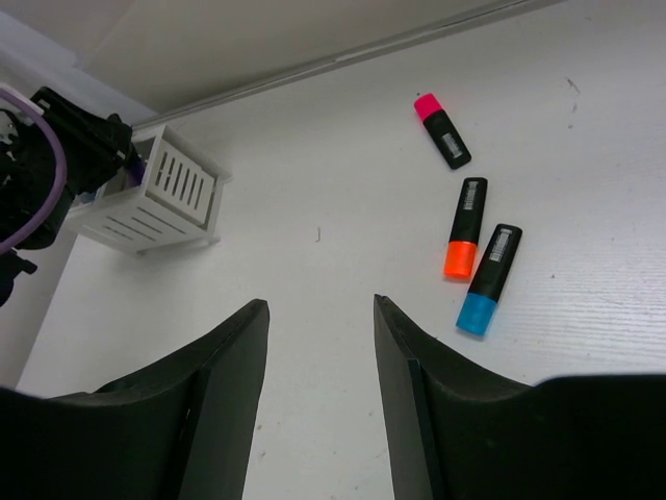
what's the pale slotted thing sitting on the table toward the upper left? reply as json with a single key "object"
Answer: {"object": "white plastic basket"}
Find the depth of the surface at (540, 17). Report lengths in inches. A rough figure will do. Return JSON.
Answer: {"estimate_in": 18}
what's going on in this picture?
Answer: a black gripper is over a white table with three highlighters on the right and a white slotted basket at the upper left, next to some black robotic-looking hardware with a purple cable.
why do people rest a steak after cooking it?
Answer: so it keeps more of its juices when cut
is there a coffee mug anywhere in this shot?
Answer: no, no mug in view
